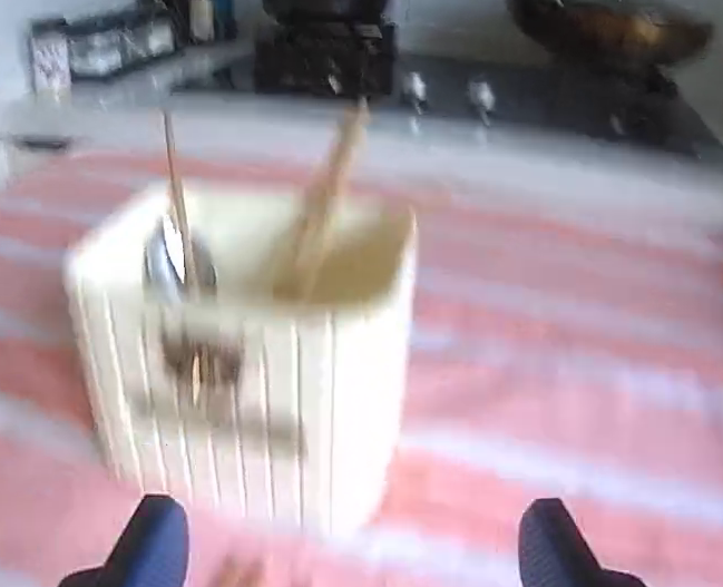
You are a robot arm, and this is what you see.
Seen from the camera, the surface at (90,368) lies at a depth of 313 millimetres.
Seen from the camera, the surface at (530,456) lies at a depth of 380 millimetres.
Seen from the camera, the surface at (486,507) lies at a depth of 346 millimetres.
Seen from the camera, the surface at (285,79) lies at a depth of 945 millimetres.
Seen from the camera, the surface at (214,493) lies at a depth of 335 millimetres.
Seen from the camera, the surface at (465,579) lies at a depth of 307 millimetres.
